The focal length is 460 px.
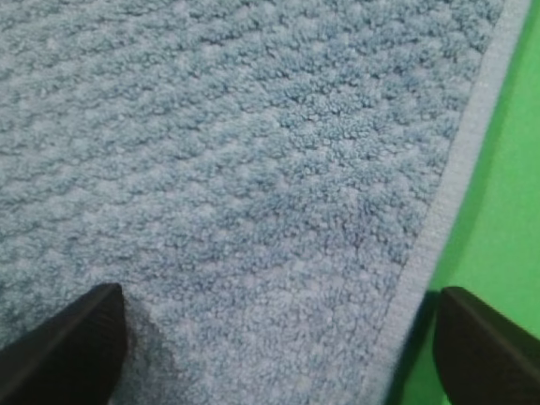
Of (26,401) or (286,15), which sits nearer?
(26,401)

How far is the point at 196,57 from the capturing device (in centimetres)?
13.9

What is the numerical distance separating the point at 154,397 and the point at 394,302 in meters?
0.072

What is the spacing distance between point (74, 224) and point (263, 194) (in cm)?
5.6

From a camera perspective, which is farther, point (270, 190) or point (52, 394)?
point (270, 190)

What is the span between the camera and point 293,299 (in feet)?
0.440

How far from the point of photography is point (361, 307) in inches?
5.22

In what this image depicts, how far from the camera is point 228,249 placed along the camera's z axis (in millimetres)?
135

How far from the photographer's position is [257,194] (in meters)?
0.136

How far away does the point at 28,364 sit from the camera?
0.270 feet

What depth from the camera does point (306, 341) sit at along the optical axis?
13.3 centimetres

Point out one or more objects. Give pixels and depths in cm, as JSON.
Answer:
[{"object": "towel", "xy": [354, 159], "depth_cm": 13.5}, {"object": "hem", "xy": [448, 206], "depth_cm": 13.2}]

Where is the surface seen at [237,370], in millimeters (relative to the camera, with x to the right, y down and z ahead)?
(-9, 48, 134)

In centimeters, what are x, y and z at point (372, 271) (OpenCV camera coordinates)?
(2.9, 2.0, 13.4)

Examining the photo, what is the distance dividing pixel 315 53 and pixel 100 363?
0.100m

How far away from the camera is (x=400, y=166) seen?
0.442ft

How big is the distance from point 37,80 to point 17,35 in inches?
0.60
